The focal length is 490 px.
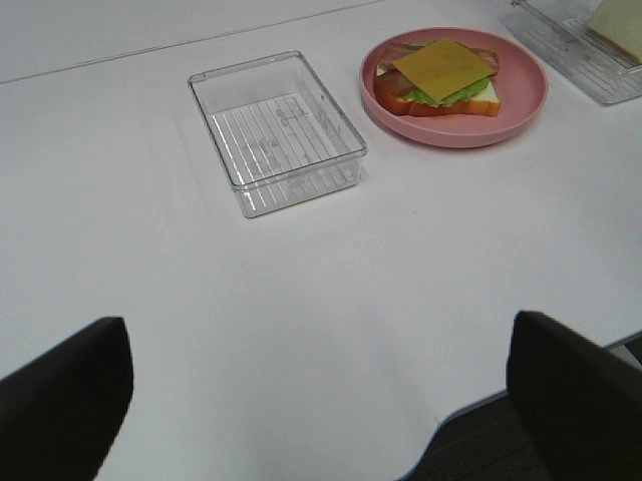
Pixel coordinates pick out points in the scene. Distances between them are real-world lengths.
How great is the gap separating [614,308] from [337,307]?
8.75 inches

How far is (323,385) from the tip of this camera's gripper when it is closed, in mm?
260

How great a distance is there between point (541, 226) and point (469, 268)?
86 mm

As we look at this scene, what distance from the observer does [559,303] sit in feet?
1.331

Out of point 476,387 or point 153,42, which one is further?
point 153,42

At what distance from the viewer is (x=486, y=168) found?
51.0 centimetres

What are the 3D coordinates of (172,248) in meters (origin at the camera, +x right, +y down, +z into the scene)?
(-0.134, 0.027, 0.452)

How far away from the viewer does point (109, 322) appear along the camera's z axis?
0.111 meters

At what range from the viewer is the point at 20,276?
17.08 inches

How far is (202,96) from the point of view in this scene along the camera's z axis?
561mm

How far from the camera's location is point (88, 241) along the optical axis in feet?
1.505

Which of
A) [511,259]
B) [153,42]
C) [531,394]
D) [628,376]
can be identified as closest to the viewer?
[628,376]

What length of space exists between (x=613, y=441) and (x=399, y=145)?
469 mm

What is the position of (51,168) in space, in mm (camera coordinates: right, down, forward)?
(-280, -52, 523)

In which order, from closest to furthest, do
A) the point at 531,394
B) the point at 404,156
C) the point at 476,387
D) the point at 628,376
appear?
1. the point at 628,376
2. the point at 531,394
3. the point at 476,387
4. the point at 404,156

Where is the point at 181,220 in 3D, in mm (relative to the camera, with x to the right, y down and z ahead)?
(-132, 2, 473)

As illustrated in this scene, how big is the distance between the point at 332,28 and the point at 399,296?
44.4 cm

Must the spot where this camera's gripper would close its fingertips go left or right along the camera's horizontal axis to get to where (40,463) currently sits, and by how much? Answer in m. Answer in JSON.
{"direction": "left", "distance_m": 0.047}

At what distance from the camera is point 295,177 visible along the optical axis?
461mm

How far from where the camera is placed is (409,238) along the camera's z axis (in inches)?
17.83

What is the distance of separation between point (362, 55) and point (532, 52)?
220 millimetres

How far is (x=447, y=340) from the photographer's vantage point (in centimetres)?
38.6

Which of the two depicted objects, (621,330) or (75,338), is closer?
(75,338)

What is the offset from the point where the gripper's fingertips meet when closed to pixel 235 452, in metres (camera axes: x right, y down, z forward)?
(-0.056, 0.126, 0.215)

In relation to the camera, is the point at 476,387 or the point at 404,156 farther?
the point at 404,156

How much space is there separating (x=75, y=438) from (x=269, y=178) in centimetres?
35.9

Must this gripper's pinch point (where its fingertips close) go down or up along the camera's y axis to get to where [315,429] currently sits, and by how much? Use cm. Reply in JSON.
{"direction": "down", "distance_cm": 11.4}
